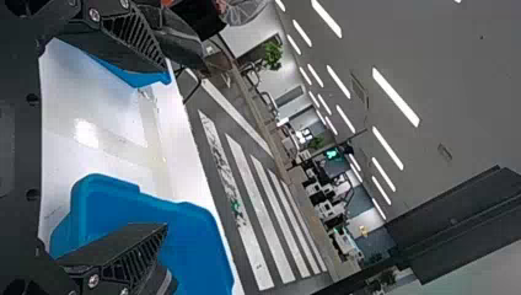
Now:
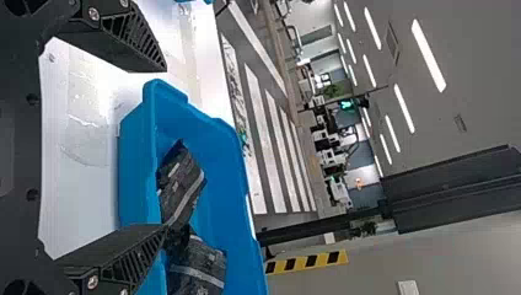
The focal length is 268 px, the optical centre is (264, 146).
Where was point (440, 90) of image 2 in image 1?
[415, 125]
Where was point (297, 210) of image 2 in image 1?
[307, 275]
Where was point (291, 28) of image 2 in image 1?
[265, 94]
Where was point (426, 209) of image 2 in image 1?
[441, 250]
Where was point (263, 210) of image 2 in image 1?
[270, 284]
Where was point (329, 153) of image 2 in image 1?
[327, 204]
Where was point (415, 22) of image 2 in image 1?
[375, 70]
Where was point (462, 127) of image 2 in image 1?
[448, 156]
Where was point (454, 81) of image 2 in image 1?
[426, 116]
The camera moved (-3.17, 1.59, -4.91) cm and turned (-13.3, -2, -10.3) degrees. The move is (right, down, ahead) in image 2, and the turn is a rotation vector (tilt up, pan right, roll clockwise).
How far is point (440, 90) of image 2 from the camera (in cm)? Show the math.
Same point in image 1: (415, 125)
Lens distortion: small
Without the rotation = (415, 125) rotated by (13.3, 2, 10.3) degrees = (440, 90)
Disparity in x = 440 - 440 = 0 px, too small to triangulate
Depth by eye ≈ 408.6 cm
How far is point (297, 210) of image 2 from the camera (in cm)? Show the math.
Same point in image 1: (307, 275)
Lens distortion: small
Without the rotation = (307, 275) rotated by (13.3, 2, 10.3) degrees = (296, 211)
Disparity in x = 296 - 297 = -1 px, too small to triangulate
Depth by eye ≈ 459.8 cm
